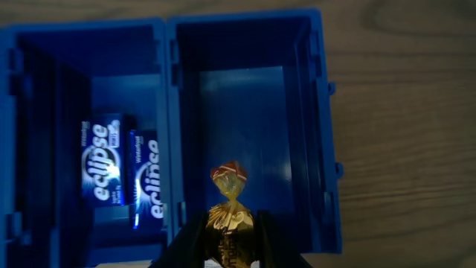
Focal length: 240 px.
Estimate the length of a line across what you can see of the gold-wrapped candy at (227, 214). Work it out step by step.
Actual span ≈ 1.5 cm
Edges: (209, 214), (251, 214)
Span in pixels = 251 - 209 = 42 px
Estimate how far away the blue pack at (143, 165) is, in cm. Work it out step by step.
Actual span ≈ 7.5 cm
Edges: (141, 131), (147, 226)
Span in pixels = √((147 - 141)² + (226 - 131)²) = 95 px
Depth = focal length × actual span / span in pixels = 240 × 7.5 / 95 = 18.9 cm
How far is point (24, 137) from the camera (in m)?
0.148
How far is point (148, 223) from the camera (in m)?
0.190
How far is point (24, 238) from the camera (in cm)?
14.1
